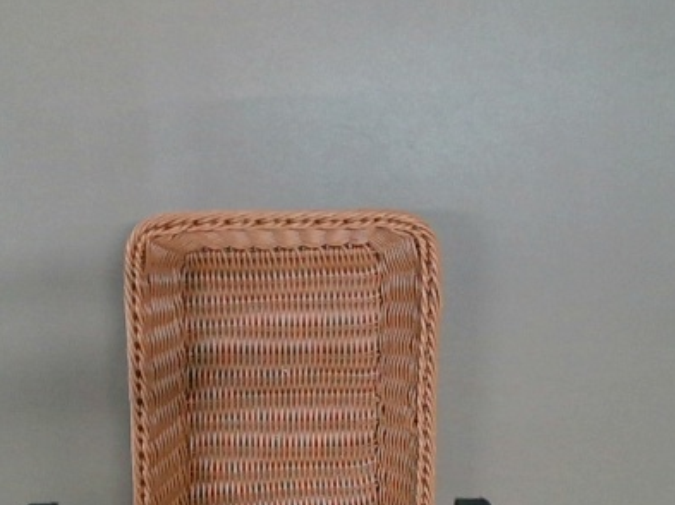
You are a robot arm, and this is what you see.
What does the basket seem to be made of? Woven wicker or wicker-like plastic
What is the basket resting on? The basket is on a plain grey surface.
Depth reading at the basket at column 153, row 406, in inches? 20.6
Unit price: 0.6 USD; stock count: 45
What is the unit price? 0.6 USD
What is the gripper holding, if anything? Nothing
